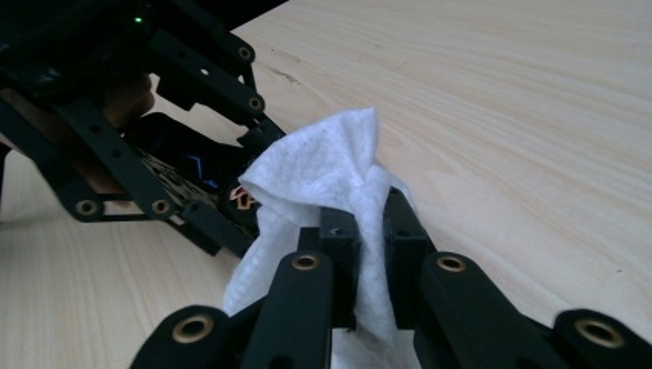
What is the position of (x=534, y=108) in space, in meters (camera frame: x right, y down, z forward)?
(0.128, -0.047, 0.204)

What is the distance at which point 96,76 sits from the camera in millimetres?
117

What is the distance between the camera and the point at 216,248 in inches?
5.49

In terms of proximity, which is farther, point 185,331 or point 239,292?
point 239,292

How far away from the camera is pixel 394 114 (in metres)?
0.23

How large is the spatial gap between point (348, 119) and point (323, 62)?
9.30 inches

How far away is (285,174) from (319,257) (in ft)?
0.10

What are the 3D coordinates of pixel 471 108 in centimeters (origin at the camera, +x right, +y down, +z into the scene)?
(9.6, -5.0, 21.9)

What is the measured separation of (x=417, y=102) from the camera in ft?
0.78

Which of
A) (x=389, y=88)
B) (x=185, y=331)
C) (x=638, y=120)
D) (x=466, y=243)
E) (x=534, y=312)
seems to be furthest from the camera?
(x=389, y=88)

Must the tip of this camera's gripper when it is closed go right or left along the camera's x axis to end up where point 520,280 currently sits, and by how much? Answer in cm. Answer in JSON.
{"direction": "right", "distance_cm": 7.2}

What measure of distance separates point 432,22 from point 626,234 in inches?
9.80

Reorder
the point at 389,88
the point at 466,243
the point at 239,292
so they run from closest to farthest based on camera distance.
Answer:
the point at 239,292
the point at 466,243
the point at 389,88

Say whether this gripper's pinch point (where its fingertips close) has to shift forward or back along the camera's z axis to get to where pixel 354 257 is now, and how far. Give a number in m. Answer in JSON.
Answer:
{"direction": "back", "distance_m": 0.036}

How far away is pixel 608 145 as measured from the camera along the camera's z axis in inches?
6.78

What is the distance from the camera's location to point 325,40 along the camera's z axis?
13.72 inches

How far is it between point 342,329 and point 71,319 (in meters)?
0.18

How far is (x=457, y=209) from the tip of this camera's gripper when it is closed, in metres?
0.08

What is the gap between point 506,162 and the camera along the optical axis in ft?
0.59

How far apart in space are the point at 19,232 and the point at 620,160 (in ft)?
1.28

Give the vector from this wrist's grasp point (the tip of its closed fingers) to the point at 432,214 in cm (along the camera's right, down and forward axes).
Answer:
(4.6, 0.9, 5.9)

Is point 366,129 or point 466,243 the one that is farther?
point 466,243

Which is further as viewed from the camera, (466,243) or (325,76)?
(325,76)

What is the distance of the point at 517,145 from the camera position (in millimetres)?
188

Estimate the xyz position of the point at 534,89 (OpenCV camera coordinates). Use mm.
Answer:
(136, -61, 216)

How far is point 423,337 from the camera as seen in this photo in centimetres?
6.9

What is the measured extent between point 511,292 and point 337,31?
31.0 centimetres
